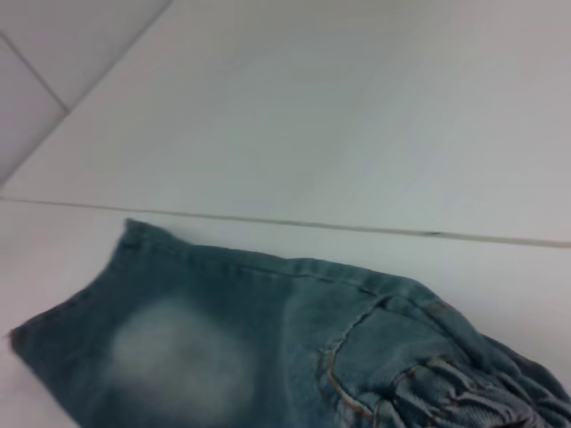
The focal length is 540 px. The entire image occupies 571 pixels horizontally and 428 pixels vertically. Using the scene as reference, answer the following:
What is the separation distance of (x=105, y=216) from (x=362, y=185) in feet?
1.10

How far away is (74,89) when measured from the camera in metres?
0.94

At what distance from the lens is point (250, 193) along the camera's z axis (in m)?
0.56

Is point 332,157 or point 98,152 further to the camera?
point 98,152

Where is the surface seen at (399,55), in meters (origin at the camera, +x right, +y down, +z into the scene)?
(0.119, -0.176, 0.600)

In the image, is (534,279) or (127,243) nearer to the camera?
(534,279)

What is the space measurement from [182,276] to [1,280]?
0.945 ft

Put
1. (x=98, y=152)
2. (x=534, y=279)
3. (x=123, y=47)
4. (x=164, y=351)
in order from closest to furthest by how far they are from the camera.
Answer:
(x=534, y=279)
(x=164, y=351)
(x=98, y=152)
(x=123, y=47)

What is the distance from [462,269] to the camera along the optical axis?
1.279 feet

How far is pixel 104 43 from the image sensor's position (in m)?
0.97

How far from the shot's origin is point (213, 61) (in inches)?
32.24

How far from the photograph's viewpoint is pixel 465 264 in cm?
39.1

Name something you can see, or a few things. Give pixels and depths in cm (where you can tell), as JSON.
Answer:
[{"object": "gathers", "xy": [464, 392]}, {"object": "shorts", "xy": [268, 349], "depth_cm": 41.2}]

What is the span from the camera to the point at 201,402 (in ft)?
1.34

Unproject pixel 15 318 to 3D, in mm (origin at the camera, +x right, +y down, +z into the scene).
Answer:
(-299, 113, 593)

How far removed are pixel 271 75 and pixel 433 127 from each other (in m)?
0.28

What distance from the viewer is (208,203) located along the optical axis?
583 mm

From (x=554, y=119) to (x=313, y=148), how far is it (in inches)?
8.92
